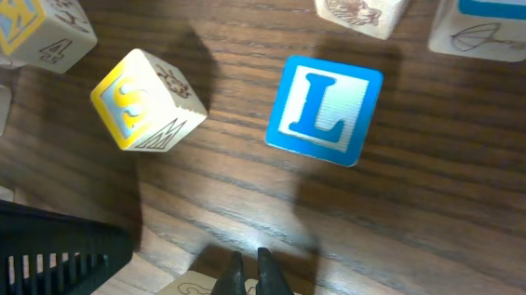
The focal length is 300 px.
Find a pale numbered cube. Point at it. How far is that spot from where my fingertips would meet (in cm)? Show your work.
Where the fingertips would meet: at (240, 277), depth ~ 9.5 cm
Pale numbered cube: at (147, 103), depth ~ 11.6 cm
Forward = object depth - fingertip depth = 11.6 - 9.5 = 2.1 cm
Right of the fingertips ~ -3.6 cm
Down from the fingertips ~ -5.9 cm
Total distance = sqrt(forward**2 + right**2 + down**2) = sqrt(2.1**2 + (-3.6)**2 + (-5.9)**2) = 7.2 cm
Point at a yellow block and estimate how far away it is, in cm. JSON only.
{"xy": [118, 96], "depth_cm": 12.0}
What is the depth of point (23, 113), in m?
0.179
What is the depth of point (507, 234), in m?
0.104
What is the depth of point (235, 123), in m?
0.136
